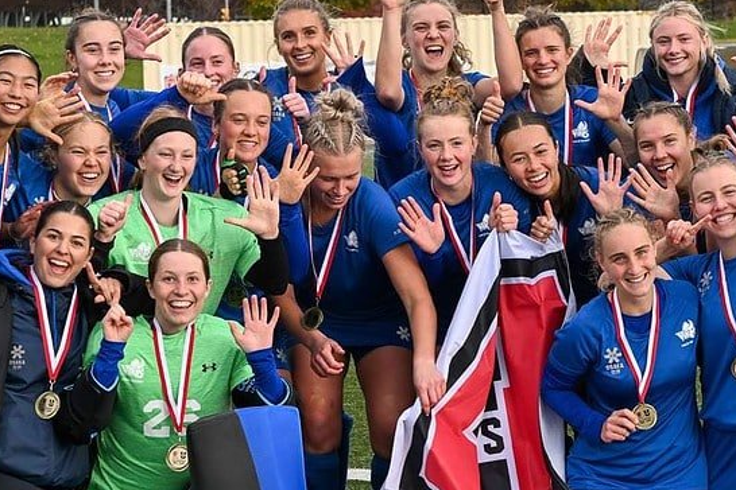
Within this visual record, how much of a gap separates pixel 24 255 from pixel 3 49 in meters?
0.80

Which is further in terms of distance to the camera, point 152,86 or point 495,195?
point 152,86

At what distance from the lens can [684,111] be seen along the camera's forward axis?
567 centimetres

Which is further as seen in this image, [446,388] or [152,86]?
[152,86]

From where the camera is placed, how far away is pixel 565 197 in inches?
219

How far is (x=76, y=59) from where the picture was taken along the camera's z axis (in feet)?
19.8

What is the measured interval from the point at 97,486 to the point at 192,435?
42cm

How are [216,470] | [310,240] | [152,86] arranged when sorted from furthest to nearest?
[152,86] → [310,240] → [216,470]

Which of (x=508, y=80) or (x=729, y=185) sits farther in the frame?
(x=508, y=80)

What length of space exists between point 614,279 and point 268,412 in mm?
1185

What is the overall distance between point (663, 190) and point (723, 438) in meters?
0.90

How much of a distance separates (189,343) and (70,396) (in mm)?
401

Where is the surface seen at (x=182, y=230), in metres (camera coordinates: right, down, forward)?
(-0.59, -0.04, 5.17)

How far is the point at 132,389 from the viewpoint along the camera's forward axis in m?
4.77

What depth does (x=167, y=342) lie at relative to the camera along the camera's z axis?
484 cm

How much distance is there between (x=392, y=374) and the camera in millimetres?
5760

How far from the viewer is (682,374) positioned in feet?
16.7

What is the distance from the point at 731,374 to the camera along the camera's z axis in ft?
16.7

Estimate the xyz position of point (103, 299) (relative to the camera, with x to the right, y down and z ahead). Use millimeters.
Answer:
(-779, 161, 4778)

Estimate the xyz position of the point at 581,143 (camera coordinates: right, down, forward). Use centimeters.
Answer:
(81, -39, 614)

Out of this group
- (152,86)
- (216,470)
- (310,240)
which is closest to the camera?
(216,470)

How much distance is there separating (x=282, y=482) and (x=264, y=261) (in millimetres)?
843

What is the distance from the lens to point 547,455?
5.33 m
